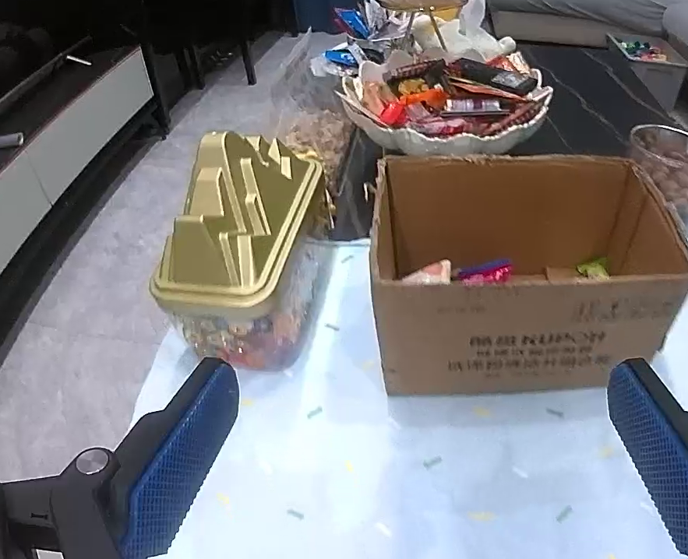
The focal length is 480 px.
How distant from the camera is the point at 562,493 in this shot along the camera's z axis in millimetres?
323

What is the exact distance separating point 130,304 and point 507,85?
39.43 inches

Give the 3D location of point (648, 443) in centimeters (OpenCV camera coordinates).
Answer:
(6.1, 3.6, 8.0)

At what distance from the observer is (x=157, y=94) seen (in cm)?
163.2

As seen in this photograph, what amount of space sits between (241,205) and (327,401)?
18.6 cm

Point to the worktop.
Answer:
[468, 518]

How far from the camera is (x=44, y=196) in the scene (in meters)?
1.152

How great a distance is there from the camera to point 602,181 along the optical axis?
1.249ft

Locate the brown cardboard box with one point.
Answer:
(530, 277)

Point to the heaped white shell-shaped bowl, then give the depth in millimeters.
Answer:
[453, 125], 544 millimeters

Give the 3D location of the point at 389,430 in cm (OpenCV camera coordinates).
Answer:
(3.5, 12.9, 39.2)

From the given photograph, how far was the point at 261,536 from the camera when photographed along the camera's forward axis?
1.115 ft

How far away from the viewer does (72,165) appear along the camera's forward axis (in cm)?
125.2

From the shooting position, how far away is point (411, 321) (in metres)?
0.327

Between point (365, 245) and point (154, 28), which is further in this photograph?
point (154, 28)

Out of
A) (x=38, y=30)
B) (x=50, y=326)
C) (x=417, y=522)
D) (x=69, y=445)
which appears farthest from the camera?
(x=38, y=30)

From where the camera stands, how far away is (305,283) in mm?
465

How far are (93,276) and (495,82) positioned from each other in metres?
1.156

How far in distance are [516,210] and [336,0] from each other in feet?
7.915

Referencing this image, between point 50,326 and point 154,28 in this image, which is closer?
point 50,326
